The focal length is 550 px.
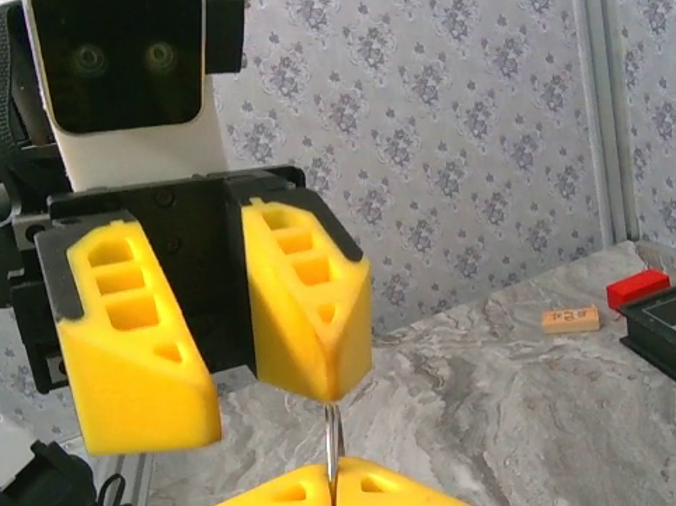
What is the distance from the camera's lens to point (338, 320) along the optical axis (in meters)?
0.126

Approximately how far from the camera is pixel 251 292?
0.530 ft

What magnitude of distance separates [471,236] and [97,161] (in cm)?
69.3

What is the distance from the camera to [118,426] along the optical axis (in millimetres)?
114

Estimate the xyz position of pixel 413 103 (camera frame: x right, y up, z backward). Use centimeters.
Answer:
(9.8, 19.7, -73.4)

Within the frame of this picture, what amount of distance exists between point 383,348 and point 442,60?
383mm

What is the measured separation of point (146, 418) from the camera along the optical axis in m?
0.110

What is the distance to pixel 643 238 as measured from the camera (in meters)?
0.819

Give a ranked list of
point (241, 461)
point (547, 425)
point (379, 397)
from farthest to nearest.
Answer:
point (379, 397)
point (241, 461)
point (547, 425)

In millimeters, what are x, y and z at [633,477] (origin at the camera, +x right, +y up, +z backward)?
(233, -177, -425)

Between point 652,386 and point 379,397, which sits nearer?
point 652,386

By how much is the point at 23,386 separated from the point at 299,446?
406mm

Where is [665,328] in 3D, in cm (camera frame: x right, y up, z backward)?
(31.1, -7.2, -52.0)

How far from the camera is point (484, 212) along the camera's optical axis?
799mm

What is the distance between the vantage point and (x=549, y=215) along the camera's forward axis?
82.3 cm

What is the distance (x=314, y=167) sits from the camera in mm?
728

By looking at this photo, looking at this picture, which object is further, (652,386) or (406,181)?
(406,181)

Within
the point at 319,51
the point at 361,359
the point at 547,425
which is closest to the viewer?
the point at 361,359

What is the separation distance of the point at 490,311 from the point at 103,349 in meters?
0.663

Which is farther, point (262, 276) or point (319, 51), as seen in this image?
point (319, 51)

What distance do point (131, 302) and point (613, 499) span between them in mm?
426

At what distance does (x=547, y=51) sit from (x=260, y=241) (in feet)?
2.386

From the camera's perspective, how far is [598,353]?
1.894 feet
